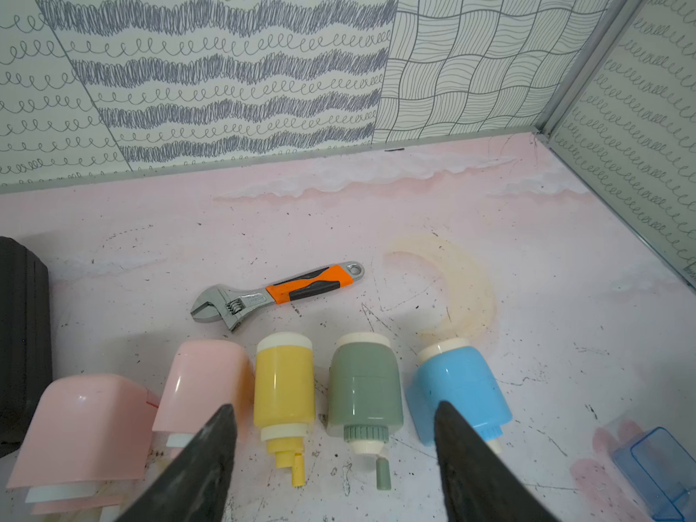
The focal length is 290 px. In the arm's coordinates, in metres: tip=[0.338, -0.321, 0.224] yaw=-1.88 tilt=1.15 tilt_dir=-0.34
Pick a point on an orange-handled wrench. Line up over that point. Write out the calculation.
Orange-handled wrench: at (276, 292)
Where the gripper would land: (318, 474)
Gap right in the picture ≈ -0.055 m
Gap up in the picture ≈ 0.160 m
Picture right, in the arm's axes = (cos(yaw), sin(yaw)) = (cos(-1.88), sin(-1.88)) = (-0.304, -0.953)
Picture up, in the arm's axes = (-sin(yaw), cos(yaw)) = (0.953, -0.304)
Move = gap right * picture right + gap up * picture up = -0.055 * (-0.304, -0.953) + 0.160 * (0.953, -0.304) = (0.169, 0.004) m
Goal = tip + move = (0.338, -0.321) + (0.169, 0.004) = (0.507, -0.317) m
Length of the move = sqrt(0.169^2 + 0.004^2) = 0.169 m
Lined up before the move (within 0.02 m)? 0.169 >= 0.02, so no
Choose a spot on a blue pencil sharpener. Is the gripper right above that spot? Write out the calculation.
Blue pencil sharpener: at (456, 389)
Where the gripper would land: (318, 474)
Gap right in the picture ≈ 0.102 m
Gap up in the picture ≈ 0.044 m
Picture right, in the arm's axes = (cos(yaw), sin(yaw)) = (cos(-1.88), sin(-1.88)) = (-0.304, -0.953)
Picture up, in the arm's axes = (-sin(yaw), cos(yaw)) = (0.953, -0.304)
Move = gap right * picture right + gap up * picture up = 0.102 * (-0.304, -0.953) + 0.044 * (0.953, -0.304) = (0.011, -0.111) m
Goal = tip + move = (0.338, -0.321) + (0.011, -0.111) = (0.349, -0.432) m
Length of the move = sqrt(0.011^2 + (-0.111)^2) = 0.112 m
Lined up (within 0.02 m)? 0.112 >= 0.02, so no
